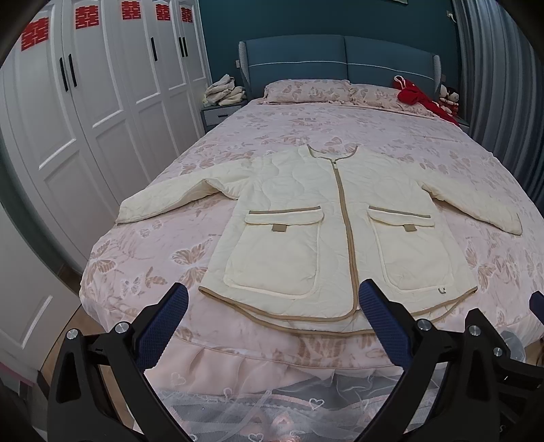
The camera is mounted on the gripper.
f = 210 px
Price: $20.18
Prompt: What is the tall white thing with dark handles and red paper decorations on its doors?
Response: A wardrobe

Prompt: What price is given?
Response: $20.18

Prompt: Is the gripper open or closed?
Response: Open

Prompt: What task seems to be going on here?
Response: Handling or folding a garment

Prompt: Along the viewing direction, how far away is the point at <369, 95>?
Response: about 116.3 cm

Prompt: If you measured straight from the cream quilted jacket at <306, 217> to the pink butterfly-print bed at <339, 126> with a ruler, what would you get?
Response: about 71.8 cm

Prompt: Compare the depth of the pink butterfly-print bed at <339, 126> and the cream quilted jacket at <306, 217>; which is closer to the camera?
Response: the cream quilted jacket

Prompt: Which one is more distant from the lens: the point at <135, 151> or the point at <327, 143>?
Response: the point at <135, 151>

